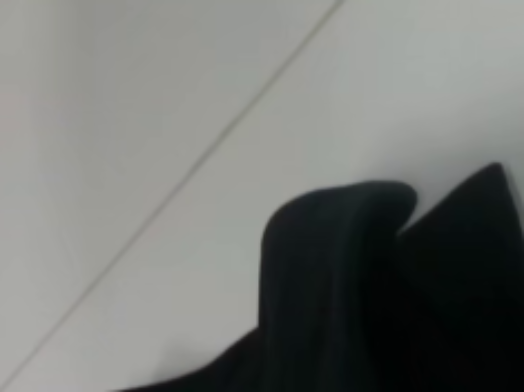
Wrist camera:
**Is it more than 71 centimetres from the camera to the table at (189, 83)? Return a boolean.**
False

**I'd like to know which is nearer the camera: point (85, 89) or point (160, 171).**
I'd say point (160, 171).

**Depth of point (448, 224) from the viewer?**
Around 28 centimetres.

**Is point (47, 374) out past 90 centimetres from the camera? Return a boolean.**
False

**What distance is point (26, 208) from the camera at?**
Depth: 72 centimetres.

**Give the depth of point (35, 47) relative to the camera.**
Maybe 80 centimetres.

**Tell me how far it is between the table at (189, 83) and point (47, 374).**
About 24 centimetres.

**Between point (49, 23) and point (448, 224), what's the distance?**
About 59 centimetres apart.

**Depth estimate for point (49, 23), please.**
Roughly 78 centimetres.

